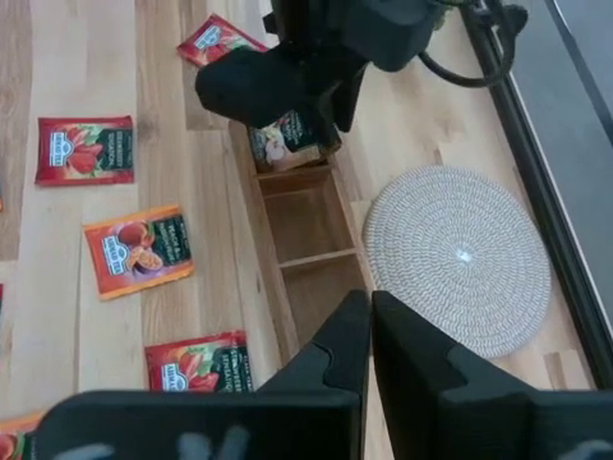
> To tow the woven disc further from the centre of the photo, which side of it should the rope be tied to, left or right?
Right.
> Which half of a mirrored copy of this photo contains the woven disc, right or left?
Left.
